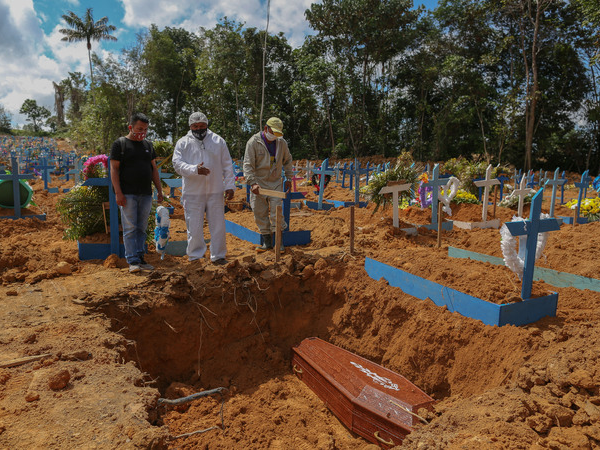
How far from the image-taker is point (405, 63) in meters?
27.9

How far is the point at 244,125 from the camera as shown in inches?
1120

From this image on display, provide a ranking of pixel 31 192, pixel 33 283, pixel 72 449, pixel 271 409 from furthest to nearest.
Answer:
pixel 31 192 → pixel 33 283 → pixel 271 409 → pixel 72 449

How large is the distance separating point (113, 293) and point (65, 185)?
44.7ft

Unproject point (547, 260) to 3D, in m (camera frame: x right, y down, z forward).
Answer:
(3.02, 0.43, 4.94)

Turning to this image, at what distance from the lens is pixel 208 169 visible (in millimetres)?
4573

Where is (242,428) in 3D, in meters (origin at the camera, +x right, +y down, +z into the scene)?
(-0.44, 1.55, 3.04)

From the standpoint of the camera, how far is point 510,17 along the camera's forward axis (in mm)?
24718

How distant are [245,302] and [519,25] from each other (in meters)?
26.6

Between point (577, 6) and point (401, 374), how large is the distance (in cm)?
2627

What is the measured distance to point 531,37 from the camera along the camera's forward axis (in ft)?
78.5

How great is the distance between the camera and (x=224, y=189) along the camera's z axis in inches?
192

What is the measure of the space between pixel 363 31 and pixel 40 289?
26.4 m

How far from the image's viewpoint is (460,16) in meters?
24.9

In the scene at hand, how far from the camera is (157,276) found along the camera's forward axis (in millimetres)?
4100

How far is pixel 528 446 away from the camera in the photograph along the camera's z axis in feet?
6.48

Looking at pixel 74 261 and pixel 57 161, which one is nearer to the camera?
pixel 74 261

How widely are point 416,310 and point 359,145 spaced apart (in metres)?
25.8

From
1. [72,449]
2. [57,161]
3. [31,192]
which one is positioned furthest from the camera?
[57,161]

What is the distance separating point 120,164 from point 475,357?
13.3 feet

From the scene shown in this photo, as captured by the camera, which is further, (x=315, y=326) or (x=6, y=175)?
(x=6, y=175)

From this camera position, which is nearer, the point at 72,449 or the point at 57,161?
the point at 72,449

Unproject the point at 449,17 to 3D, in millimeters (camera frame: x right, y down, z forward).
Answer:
(9414, -13082, 25398)
